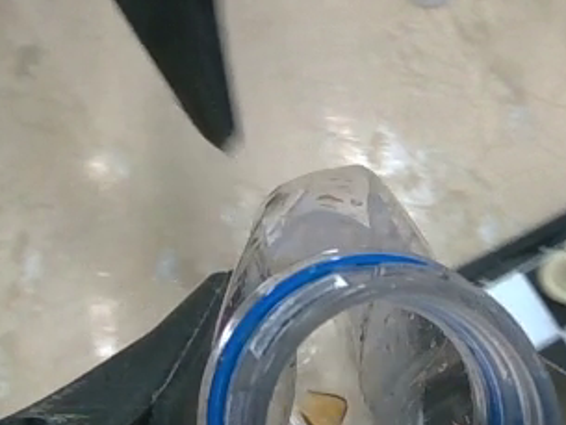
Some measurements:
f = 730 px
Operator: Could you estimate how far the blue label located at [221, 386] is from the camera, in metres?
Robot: Around 0.081 metres.
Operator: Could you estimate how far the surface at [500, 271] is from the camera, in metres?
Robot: Around 0.353 metres.
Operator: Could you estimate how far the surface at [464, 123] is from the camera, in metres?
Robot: Around 0.410 metres.
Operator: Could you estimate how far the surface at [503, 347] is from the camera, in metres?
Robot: Around 0.078 metres.
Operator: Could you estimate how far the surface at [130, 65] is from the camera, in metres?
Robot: Around 0.435 metres.
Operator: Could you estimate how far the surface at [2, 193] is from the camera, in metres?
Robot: Around 0.404 metres.
